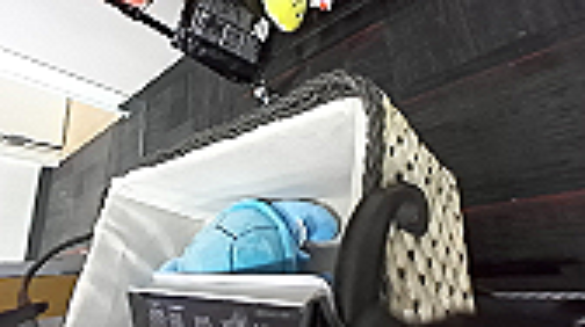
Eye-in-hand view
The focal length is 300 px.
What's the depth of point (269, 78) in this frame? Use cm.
123.7 cm
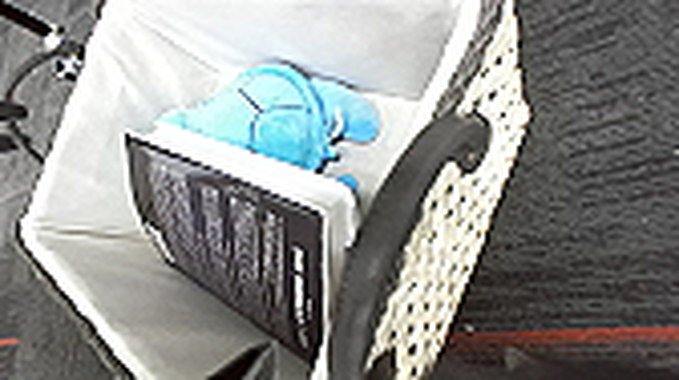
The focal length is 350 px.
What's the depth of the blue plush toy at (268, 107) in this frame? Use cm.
30.8 cm
